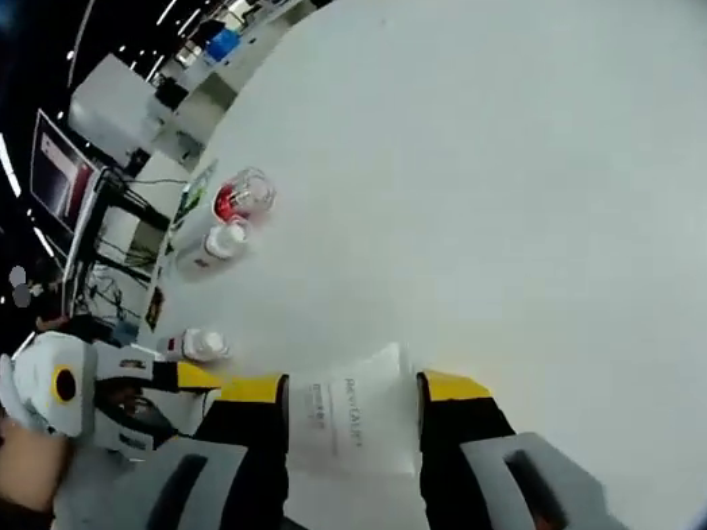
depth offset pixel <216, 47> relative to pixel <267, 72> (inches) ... 58.1
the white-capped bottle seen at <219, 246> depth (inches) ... 10.0
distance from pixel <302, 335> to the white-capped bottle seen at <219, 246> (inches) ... 5.5
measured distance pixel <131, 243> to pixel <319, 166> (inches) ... 77.9
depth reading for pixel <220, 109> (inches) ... 117.3
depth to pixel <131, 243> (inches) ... 60.1
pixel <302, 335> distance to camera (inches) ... 6.9
